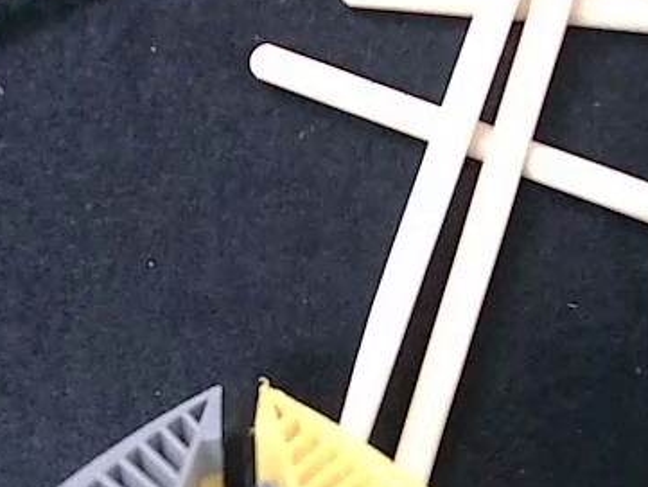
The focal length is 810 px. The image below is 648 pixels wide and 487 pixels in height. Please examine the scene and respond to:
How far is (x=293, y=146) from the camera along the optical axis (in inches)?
5.42

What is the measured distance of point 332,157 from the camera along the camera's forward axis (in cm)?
13.7

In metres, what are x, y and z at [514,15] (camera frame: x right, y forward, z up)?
(0.030, 0.135, 0.036)

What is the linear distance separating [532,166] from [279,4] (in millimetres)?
50

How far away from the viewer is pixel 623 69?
13.6cm

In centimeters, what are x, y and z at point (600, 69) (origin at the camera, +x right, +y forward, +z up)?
(4.4, 13.6, 2.8)

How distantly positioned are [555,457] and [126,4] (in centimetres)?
10.4

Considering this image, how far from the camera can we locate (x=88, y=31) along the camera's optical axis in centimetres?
14.2

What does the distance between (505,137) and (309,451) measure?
0.189 feet

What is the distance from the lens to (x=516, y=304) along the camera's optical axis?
0.133 meters

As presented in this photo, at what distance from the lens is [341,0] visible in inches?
5.50

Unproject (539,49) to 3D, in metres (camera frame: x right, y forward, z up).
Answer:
(0.033, 0.131, 0.030)

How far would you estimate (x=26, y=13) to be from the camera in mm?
143

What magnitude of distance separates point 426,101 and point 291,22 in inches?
1.04

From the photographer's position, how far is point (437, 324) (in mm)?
128

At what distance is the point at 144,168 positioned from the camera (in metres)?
0.139

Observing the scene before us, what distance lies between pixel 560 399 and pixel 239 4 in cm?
8.4

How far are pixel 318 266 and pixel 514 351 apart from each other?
0.034 meters
